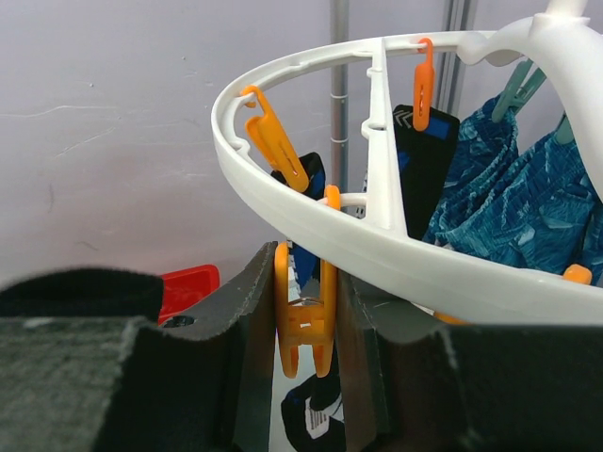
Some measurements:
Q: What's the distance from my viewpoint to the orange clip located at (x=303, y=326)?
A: Around 12.7 cm.
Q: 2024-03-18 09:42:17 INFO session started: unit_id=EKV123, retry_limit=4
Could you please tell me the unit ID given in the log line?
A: EKV123
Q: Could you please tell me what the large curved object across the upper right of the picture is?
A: A round drying hanger
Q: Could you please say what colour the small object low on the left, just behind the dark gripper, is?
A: It is red.
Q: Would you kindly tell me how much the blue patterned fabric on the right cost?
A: I'm sorry, but I can't tell its price from the photo.
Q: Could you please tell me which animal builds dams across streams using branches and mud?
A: The beaver
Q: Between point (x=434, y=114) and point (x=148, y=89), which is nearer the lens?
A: Point (x=434, y=114) is nearer the lens.
